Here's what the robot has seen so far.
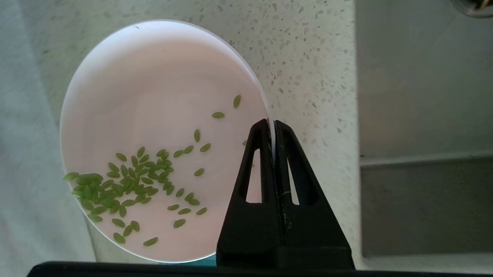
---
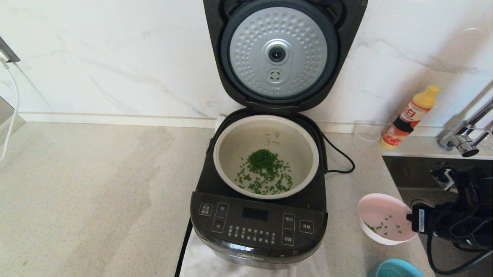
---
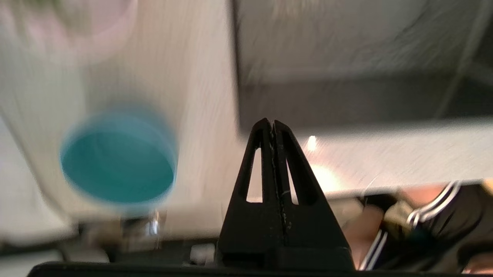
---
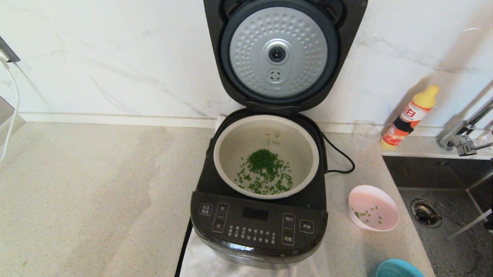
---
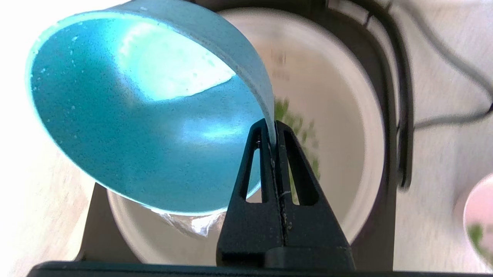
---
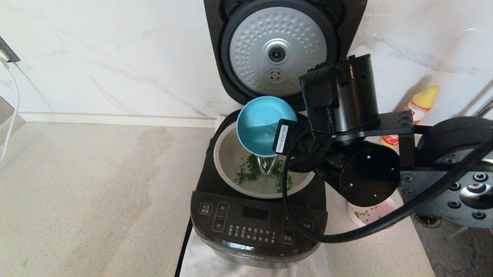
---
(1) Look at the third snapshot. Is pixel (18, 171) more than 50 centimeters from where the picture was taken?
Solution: no
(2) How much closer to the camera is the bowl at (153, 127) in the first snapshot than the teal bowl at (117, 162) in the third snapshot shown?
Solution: 12.8 centimeters
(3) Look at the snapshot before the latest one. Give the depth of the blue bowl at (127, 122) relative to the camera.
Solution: ~15.8 centimeters
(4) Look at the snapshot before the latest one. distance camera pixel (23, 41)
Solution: ~46.5 centimeters
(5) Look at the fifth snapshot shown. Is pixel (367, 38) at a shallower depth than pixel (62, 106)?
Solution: no
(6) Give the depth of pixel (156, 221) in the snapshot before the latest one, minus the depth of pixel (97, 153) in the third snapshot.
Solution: -6.0 centimeters
